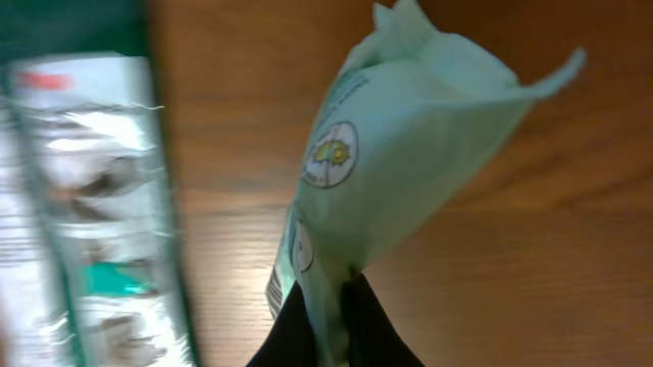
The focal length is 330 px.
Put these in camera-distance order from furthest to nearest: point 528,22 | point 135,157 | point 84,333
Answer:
1. point 84,333
2. point 135,157
3. point 528,22

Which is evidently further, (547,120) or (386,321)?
(547,120)

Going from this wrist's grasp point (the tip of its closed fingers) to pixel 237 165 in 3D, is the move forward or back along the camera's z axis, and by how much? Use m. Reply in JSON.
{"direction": "forward", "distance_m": 0.089}

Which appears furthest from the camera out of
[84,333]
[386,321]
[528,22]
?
[84,333]

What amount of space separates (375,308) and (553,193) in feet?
0.478

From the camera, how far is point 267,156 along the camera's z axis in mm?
181

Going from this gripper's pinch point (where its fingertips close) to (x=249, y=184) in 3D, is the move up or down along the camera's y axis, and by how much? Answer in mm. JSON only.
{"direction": "up", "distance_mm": 34}

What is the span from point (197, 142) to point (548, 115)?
18.2 cm

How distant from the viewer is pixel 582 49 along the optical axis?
0.154m

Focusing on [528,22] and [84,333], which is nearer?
[528,22]

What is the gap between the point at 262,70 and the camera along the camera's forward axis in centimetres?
17.1

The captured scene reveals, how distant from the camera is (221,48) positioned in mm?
170

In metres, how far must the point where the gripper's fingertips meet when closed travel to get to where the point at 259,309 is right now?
0.123

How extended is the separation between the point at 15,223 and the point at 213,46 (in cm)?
16.0

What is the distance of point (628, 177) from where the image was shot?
6.50 inches

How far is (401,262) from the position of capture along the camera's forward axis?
187 mm

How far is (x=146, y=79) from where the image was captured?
171 mm

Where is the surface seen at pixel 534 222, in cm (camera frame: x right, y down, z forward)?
(11.2, 2.2, 17.5)

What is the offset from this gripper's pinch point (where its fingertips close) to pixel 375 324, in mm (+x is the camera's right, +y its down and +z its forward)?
(11, -6, -27)

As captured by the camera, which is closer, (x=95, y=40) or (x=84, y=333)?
(x=95, y=40)

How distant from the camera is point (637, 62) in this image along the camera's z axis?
153 mm

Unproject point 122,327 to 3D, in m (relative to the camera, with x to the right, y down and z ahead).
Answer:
(-0.120, 0.087, 0.197)

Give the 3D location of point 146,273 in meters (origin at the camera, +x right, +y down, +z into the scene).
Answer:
(-0.102, 0.053, 0.189)

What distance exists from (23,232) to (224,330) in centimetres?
13.3

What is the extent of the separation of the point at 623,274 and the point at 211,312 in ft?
0.773

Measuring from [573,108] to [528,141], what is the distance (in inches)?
1.00

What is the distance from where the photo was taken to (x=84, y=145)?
17.6cm
